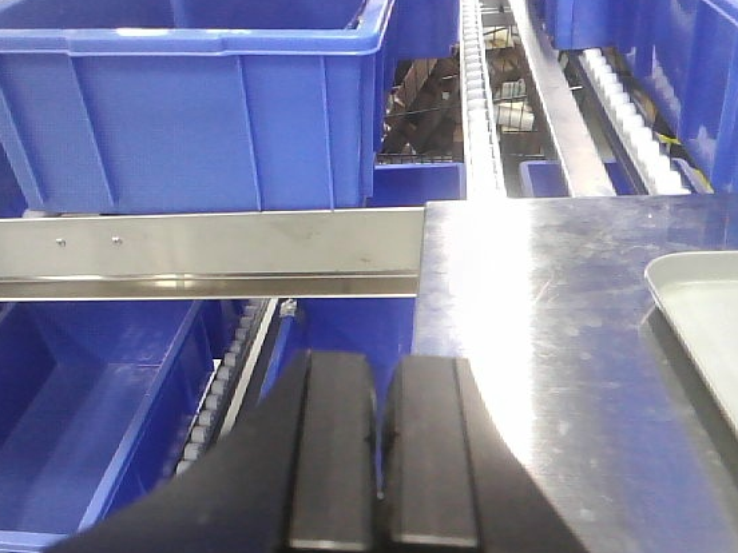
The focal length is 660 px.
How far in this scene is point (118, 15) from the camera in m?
0.80

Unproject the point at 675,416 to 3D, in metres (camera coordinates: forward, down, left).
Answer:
(0.310, 0.064, -0.142)

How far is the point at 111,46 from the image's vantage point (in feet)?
1.61

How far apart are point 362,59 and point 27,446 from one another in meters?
0.97

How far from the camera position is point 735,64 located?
0.50 metres

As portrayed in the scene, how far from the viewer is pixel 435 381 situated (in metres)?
0.11

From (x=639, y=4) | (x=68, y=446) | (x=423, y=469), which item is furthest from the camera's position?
(x=68, y=446)

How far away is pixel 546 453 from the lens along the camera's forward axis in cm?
29.6

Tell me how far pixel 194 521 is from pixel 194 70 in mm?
492

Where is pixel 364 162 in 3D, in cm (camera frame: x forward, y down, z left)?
(56.8, -10.0, 0.4)

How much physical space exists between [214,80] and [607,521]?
1.360ft

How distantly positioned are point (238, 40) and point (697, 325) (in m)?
0.36

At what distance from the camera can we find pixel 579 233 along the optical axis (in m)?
0.49

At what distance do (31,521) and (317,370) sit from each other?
106.3 cm

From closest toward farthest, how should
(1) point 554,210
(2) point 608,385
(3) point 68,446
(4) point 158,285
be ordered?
(2) point 608,385 < (1) point 554,210 < (4) point 158,285 < (3) point 68,446

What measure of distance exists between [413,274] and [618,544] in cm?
38.2

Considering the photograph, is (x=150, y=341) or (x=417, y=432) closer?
(x=417, y=432)

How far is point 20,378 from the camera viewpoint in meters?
1.19

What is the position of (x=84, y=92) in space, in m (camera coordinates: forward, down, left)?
(0.526, -0.149, 0.229)

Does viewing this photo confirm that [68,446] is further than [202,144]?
Yes

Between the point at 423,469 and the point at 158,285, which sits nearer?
the point at 423,469

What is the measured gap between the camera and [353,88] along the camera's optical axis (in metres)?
0.52

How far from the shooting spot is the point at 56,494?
103.3 cm
